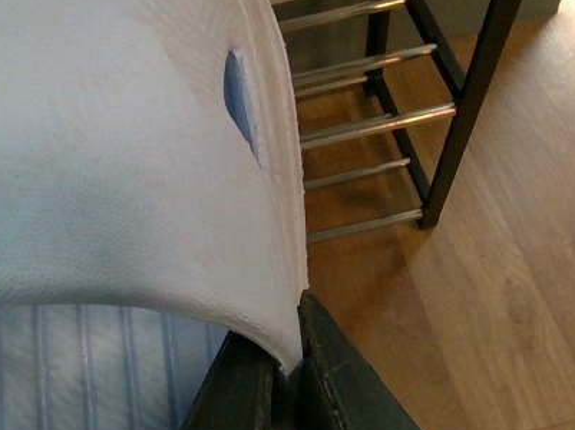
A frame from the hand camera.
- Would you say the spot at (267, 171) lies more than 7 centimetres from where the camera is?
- Yes
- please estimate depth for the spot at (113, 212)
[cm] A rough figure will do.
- 7 centimetres
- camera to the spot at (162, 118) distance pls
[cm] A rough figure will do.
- 8 centimetres
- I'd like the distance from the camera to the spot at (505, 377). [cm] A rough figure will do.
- 54 centimetres
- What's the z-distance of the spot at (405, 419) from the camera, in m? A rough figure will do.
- 0.07 metres
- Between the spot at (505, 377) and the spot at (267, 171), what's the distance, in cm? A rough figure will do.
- 51 centimetres
